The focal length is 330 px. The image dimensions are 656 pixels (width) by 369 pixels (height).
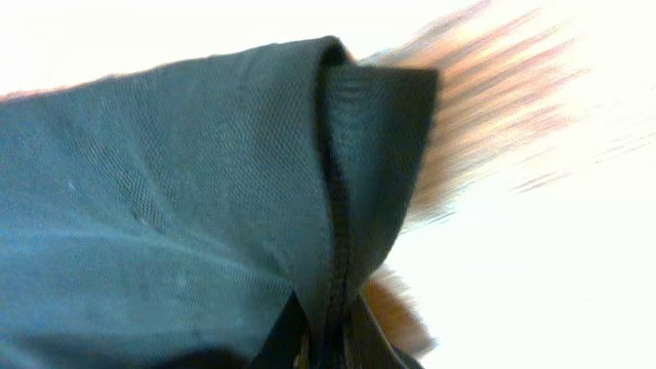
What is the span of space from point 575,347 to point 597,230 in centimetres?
4.4

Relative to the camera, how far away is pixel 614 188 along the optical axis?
9.3cm

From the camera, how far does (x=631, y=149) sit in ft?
0.293

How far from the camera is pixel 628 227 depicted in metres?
0.096

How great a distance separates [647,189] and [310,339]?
0.100 m

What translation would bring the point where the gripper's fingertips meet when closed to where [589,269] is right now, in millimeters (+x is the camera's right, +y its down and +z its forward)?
(82, -8, 6)

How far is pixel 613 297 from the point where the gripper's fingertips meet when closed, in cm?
9.1

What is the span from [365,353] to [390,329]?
0.186 ft

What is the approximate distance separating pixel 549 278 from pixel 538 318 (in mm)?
16

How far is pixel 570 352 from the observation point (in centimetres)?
11.1

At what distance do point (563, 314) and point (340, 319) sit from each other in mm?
81

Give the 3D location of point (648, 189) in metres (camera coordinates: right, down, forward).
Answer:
(0.090, 0.002, 0.092)

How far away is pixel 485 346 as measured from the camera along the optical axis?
0.115 meters

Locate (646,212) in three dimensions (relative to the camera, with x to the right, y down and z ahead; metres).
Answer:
(0.091, 0.008, 0.094)

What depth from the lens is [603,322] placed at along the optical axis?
106mm

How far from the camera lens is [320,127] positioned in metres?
0.080

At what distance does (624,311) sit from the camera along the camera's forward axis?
0.104 m

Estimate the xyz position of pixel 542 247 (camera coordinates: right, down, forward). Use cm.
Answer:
(6.7, 2.0, 10.2)

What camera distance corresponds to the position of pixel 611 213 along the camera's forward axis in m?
0.095
